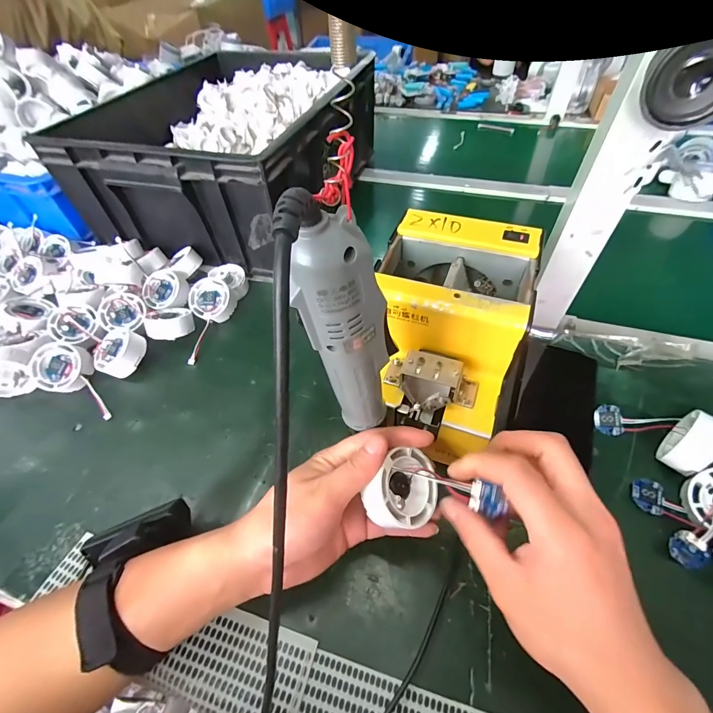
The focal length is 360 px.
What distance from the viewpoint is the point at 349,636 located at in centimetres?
26.3

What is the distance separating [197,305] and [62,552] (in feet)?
0.919

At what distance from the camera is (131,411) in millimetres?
397

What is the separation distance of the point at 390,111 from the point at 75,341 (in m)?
0.890

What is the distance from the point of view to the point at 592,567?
0.579 ft

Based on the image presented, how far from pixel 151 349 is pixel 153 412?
0.085m

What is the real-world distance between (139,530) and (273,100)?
620 millimetres

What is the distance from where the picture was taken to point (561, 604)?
17.7 centimetres

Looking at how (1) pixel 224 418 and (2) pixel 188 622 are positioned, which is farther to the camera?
(1) pixel 224 418

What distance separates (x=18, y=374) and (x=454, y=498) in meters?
0.480

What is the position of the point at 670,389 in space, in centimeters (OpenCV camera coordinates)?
(32.4, 3.4, 37.2)

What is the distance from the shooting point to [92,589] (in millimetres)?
228

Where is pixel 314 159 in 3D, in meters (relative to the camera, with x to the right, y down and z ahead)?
(-0.060, -0.285, 0.521)

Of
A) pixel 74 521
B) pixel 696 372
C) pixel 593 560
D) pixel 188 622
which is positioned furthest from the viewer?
pixel 696 372

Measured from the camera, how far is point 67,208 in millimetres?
522

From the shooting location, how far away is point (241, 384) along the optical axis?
410 mm

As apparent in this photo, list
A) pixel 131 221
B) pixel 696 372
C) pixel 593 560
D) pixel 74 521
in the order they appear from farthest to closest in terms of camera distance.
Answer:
pixel 131 221
pixel 696 372
pixel 74 521
pixel 593 560

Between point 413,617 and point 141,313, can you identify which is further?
point 141,313

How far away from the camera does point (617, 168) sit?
283 millimetres

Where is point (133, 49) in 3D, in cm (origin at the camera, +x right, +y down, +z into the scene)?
(-74.3, -102.3, 120.5)

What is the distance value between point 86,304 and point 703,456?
25.85 inches

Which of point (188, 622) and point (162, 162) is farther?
point (162, 162)

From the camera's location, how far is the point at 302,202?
0.123 m
